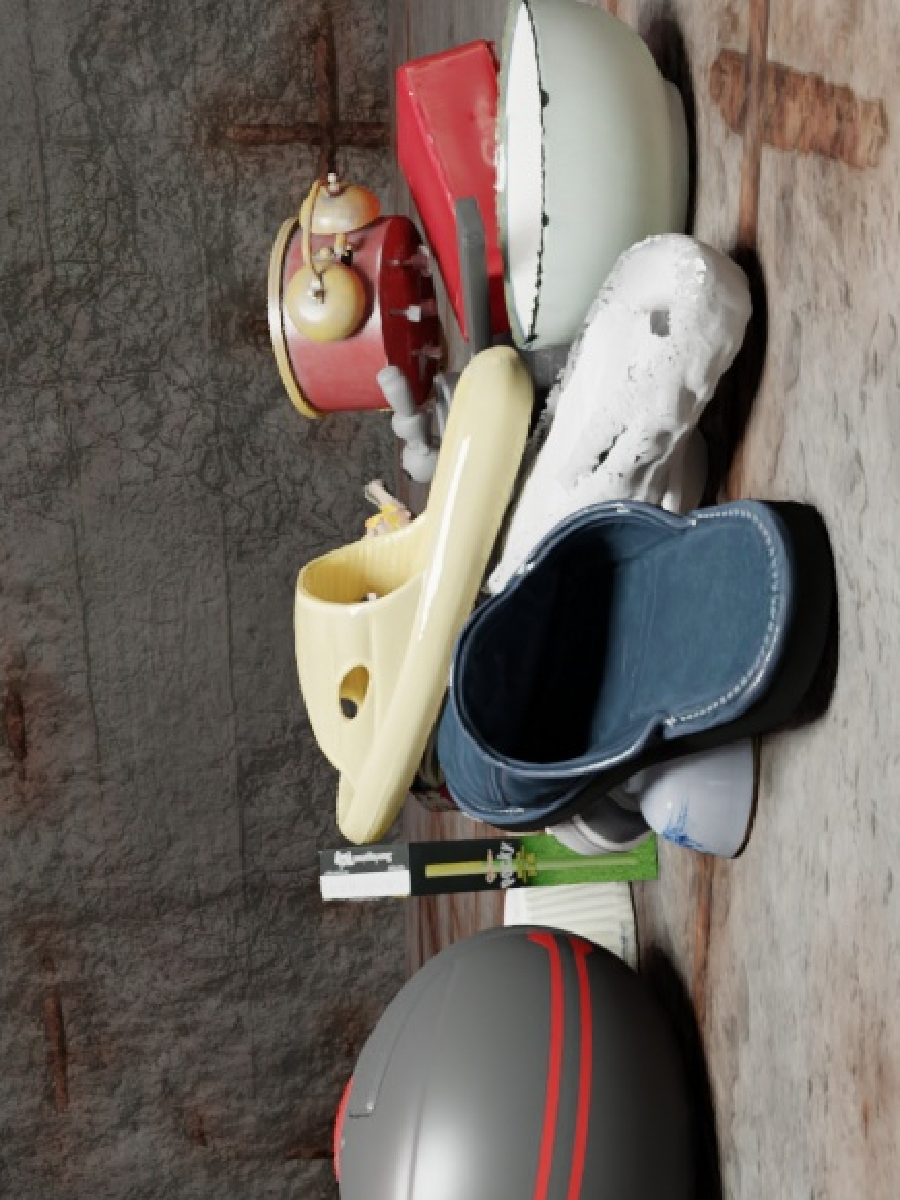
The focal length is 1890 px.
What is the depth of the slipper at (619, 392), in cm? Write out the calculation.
Edge pixels: (730, 259), (490, 590)
True size across the view: about 17.2 cm
Size in pixels = sqrt((730 - 490)^2 + (590 - 259)^2) = 409 px
Depth = focal length * true size / size in pixels = 1890 * 17.2 / 409 = 79.5 cm
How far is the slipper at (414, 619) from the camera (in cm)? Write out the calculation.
Edge pixels: (508, 347), (345, 838)
True size across the view: about 24.6 cm
Size in pixels = sqrt((508 - 345)^2 + (838 - 347)^2) = 517 px
Depth = focal length * true size / size in pixels = 1890 * 24.6 / 517 = 89.9 cm
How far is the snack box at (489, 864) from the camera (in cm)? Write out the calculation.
Edge pixels: (319, 877), (658, 851)
True size across the view: about 16.8 cm
Size in pixels = sqrt((658 - 319)^2 + (877 - 851)^2) = 340 px
Depth = focal length * true size / size in pixels = 1890 * 16.8 / 340 = 93.4 cm
